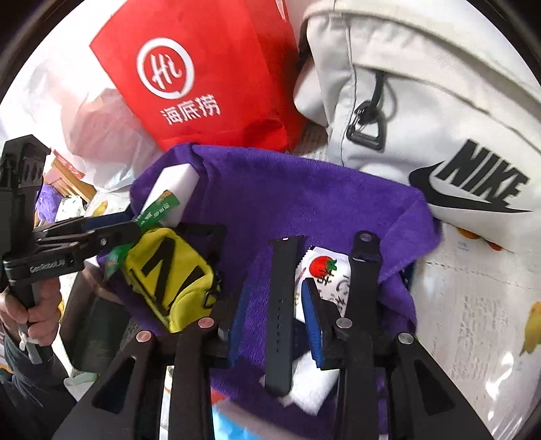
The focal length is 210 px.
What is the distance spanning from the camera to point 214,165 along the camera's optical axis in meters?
0.253

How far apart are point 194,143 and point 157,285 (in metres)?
0.196

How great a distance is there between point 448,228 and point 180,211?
30.0 cm

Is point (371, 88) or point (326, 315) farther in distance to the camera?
point (371, 88)

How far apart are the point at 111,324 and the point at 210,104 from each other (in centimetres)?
27.2

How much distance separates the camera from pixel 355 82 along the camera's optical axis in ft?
0.412

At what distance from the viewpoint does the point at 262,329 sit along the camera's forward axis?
0.153m

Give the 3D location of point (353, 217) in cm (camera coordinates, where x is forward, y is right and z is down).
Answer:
(18.5, 7.3, -1.2)

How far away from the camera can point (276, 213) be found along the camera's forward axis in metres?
0.210

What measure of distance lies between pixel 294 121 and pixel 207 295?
0.209m

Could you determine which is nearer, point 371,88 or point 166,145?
point 371,88

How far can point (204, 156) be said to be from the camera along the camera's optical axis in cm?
25.1

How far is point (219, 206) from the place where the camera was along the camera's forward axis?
9.10 inches

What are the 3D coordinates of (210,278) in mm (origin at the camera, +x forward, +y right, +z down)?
(157, -51, 38)

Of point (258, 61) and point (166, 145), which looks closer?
point (258, 61)

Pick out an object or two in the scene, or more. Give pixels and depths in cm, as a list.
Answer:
- purple towel [304,196]: 20.9 cm

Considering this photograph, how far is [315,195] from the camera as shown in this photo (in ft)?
0.673

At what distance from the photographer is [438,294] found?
0.439 feet
